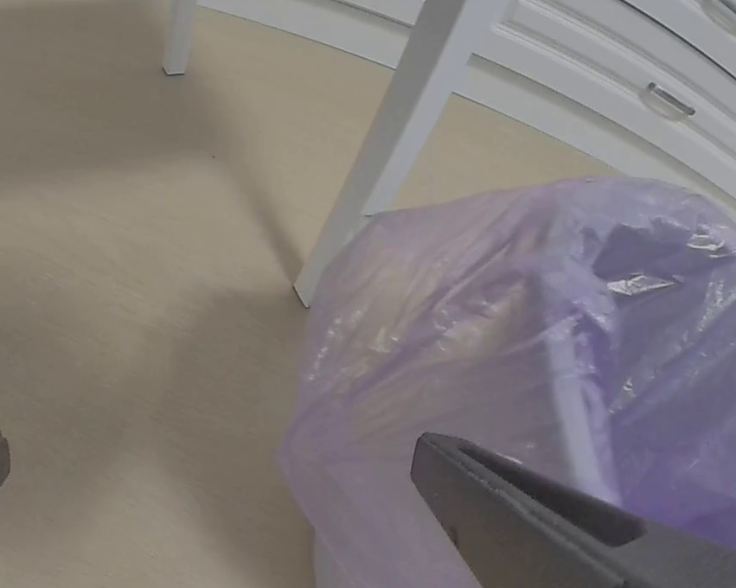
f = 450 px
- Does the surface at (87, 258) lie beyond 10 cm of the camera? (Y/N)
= Y
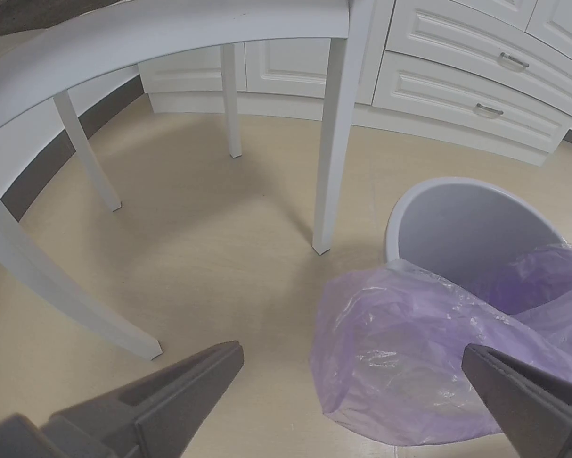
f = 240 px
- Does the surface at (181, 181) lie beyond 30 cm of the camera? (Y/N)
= Y
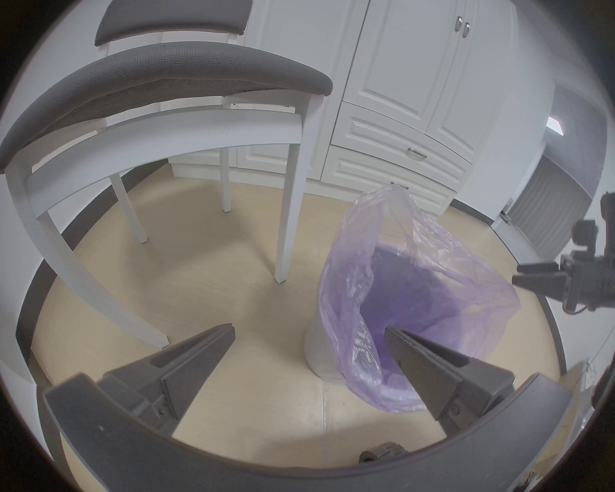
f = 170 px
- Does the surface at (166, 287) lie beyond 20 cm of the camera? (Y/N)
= Y
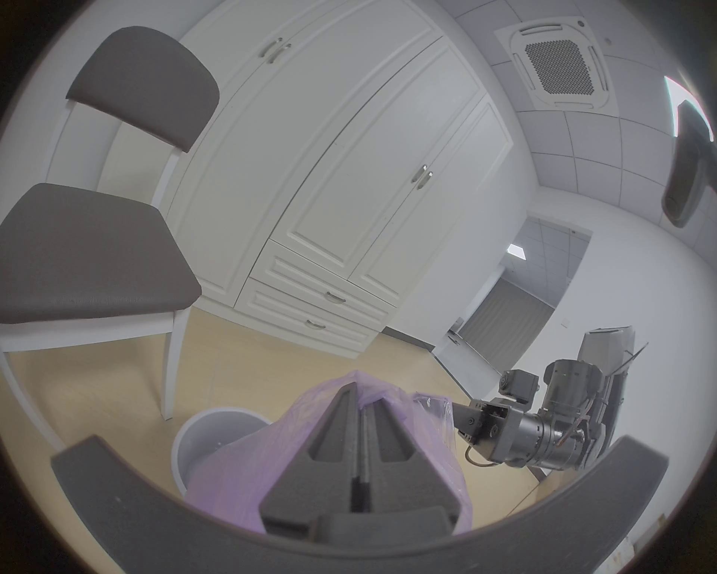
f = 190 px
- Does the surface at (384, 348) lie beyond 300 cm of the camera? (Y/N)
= N
